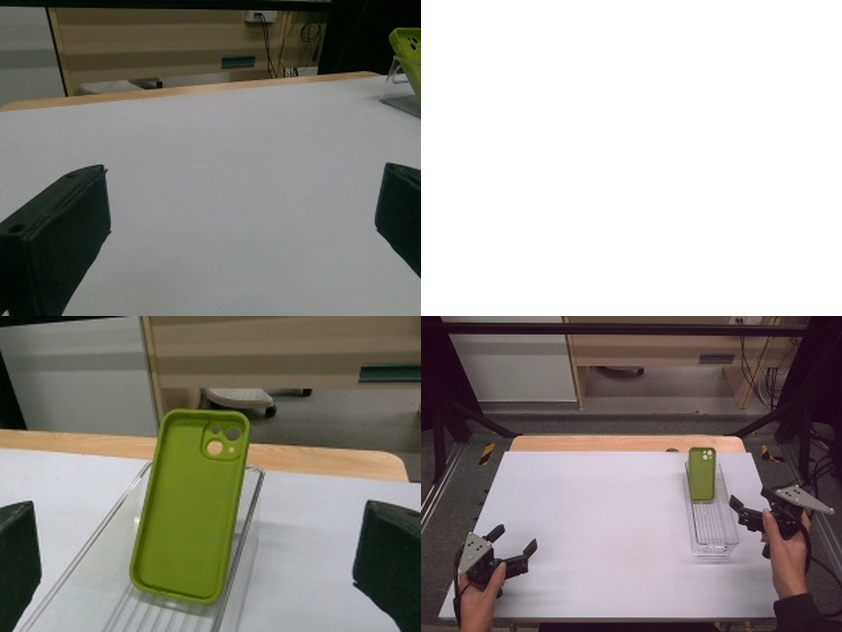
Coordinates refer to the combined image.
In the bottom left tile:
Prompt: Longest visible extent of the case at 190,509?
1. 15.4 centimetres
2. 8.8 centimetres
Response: 1.

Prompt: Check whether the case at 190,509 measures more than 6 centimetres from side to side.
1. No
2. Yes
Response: 2.

